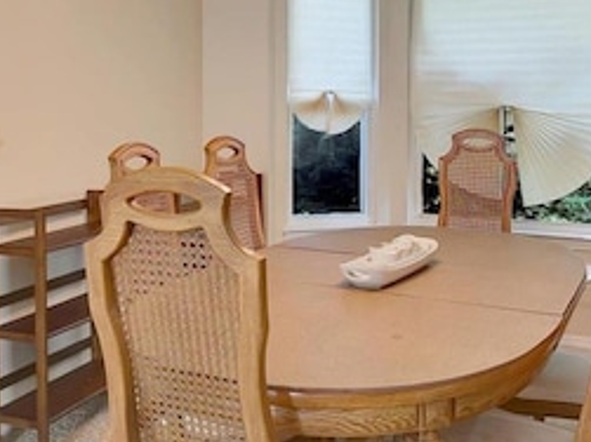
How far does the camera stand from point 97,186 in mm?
3650

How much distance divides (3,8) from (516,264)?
7.47 ft

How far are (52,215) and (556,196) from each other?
2834 mm

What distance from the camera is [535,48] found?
4.35 meters

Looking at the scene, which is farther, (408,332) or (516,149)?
(516,149)

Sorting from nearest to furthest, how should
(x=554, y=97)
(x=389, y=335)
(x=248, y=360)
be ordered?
(x=248, y=360) < (x=389, y=335) < (x=554, y=97)

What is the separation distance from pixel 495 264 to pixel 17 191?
1985mm

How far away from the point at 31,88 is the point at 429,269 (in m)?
1.89

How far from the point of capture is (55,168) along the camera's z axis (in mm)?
3406

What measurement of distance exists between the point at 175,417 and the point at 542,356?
2.88 ft

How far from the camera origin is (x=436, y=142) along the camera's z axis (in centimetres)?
460

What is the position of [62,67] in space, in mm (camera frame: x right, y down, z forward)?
(-1095, -725, 3399)

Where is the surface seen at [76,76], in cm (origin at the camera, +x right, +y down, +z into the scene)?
(-105, -70, 349)

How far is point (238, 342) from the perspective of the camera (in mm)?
1370

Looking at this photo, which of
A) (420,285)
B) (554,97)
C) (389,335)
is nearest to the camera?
(389,335)

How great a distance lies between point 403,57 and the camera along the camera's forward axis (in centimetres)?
464

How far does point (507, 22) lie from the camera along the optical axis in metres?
4.39

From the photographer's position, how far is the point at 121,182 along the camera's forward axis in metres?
1.40

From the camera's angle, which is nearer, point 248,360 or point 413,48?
point 248,360

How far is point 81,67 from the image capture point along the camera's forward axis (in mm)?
3520

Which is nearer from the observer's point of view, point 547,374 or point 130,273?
point 130,273

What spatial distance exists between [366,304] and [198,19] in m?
2.86

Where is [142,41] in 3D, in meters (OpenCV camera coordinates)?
(-0.84, -0.98, 3.96)
